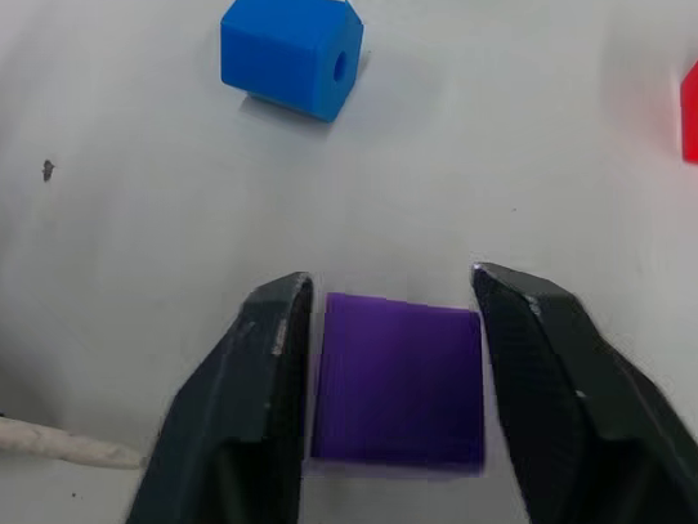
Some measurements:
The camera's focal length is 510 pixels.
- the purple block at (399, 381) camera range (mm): 88
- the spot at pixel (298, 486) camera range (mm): 76
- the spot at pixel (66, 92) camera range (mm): 160
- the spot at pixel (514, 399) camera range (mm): 79
